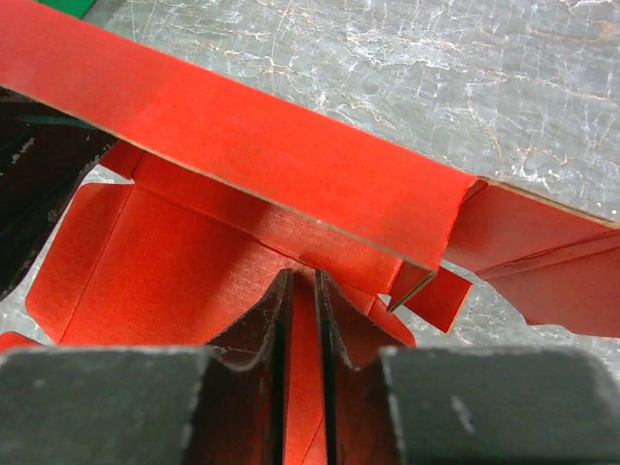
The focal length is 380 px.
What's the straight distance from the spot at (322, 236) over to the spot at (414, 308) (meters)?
0.044
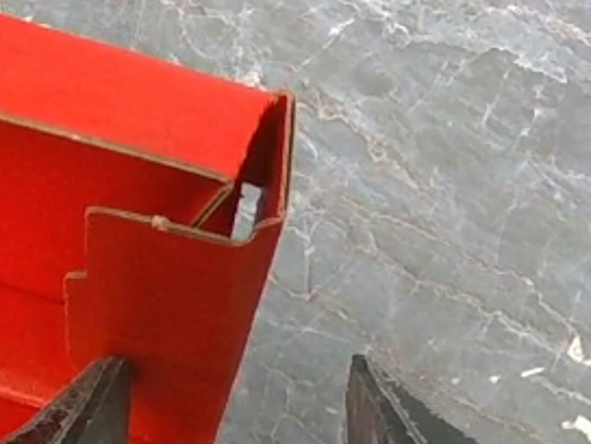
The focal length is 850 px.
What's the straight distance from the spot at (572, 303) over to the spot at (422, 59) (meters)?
0.103
